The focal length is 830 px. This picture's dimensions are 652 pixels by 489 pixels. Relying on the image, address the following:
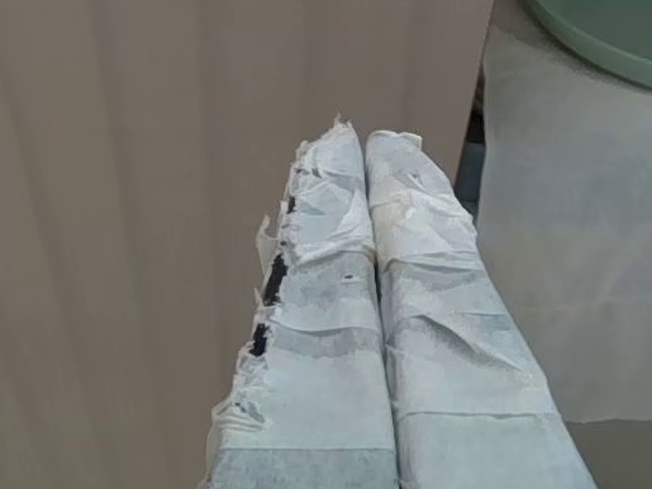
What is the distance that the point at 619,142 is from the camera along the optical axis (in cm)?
46.1

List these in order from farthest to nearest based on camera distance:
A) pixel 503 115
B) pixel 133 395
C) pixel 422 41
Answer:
pixel 133 395
pixel 503 115
pixel 422 41

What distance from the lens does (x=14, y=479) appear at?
2.169 ft

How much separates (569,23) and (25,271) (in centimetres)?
35.9

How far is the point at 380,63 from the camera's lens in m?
0.384

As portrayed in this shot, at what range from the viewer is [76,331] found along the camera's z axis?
1.821 feet

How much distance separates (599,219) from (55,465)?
17.84 inches

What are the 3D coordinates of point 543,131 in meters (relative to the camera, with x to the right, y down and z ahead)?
(0.122, -0.064, 0.468)

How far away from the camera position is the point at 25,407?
60.4 cm

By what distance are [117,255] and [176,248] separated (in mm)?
38

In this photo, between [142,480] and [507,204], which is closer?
[507,204]

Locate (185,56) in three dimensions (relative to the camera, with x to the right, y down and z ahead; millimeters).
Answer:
(-66, -88, 380)

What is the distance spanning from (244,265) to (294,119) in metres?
0.129

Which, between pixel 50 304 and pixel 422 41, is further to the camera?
pixel 50 304

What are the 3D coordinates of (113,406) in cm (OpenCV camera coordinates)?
(-15.9, 12.0, 61.2)

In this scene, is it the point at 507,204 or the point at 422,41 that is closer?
the point at 422,41

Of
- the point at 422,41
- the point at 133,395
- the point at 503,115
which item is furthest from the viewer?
the point at 133,395

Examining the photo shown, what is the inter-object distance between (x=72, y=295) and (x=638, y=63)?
0.368 meters

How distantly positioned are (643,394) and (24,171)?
451mm

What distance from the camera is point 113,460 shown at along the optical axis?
2.155ft

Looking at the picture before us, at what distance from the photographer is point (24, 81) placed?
39.3 cm

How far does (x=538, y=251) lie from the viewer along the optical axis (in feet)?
1.652

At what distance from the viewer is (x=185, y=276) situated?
0.520 meters
